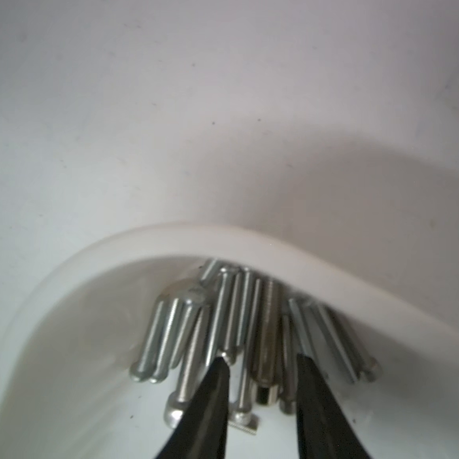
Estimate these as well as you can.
the screws @ (233, 312) relative to gripper (m; count left and up and forward as positive): 0.009, 0.011, 0.016
